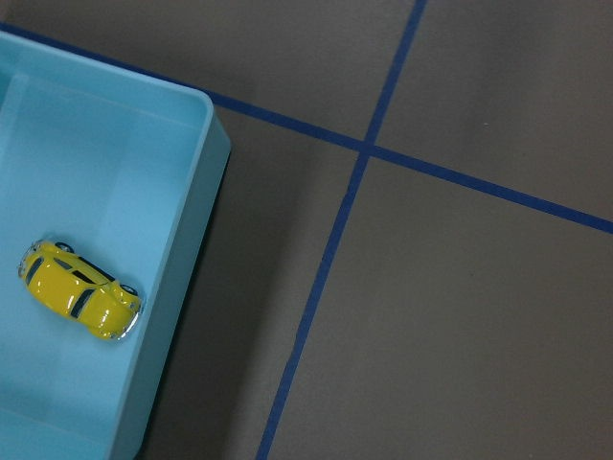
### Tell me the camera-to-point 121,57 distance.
~42.0 centimetres

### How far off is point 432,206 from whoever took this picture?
~40.3 centimetres

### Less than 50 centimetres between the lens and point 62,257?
yep

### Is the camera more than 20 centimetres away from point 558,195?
yep

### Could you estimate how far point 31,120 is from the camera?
~42.1 centimetres

